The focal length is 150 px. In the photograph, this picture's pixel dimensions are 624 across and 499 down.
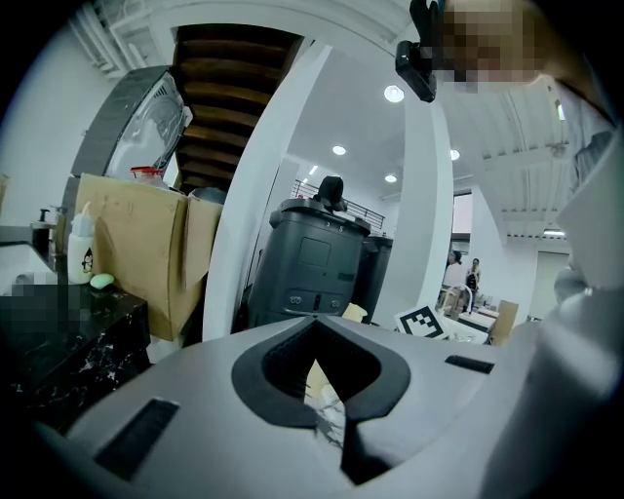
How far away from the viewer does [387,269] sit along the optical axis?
0.797 metres

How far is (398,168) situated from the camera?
533.7 cm

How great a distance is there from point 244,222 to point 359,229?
0.600m

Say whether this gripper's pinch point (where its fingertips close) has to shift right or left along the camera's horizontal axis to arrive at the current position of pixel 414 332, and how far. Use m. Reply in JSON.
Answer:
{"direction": "right", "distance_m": 0.138}

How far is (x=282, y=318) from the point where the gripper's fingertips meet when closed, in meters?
0.668

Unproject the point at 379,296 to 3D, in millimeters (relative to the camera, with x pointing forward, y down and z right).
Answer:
(797, 293, 383)

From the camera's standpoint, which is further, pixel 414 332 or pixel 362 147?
pixel 362 147

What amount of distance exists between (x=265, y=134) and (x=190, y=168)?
199.1 centimetres

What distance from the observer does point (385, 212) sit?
713.2cm

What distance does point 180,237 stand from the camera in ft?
0.980

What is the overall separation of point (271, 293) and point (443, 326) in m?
0.674

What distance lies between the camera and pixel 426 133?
63.7cm

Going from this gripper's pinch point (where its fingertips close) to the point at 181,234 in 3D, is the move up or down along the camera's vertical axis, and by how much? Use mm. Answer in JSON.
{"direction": "up", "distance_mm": 85}

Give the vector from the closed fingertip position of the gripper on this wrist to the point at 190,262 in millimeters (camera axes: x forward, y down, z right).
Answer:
(234, -9, -358)

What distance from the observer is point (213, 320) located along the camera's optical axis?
1.646 ft

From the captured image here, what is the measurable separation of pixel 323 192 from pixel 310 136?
5.572m

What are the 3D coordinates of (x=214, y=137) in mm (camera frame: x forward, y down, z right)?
(1300, -1291, -1183)

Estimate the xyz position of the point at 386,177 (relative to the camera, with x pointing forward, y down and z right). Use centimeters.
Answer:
(595.8, -315.4, 329.0)

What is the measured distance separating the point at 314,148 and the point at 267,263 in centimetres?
613.5

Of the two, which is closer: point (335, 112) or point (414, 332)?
point (414, 332)

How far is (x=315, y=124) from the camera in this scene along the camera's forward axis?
425.4 centimetres

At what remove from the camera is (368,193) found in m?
6.873

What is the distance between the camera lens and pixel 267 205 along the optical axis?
6.012 ft

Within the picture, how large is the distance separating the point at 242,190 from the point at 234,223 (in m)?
0.132

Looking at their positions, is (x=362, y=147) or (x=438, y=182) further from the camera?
(x=362, y=147)

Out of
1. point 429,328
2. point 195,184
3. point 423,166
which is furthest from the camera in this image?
point 195,184

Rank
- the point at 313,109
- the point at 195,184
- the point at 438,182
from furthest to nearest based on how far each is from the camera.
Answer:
the point at 313,109 → the point at 195,184 → the point at 438,182
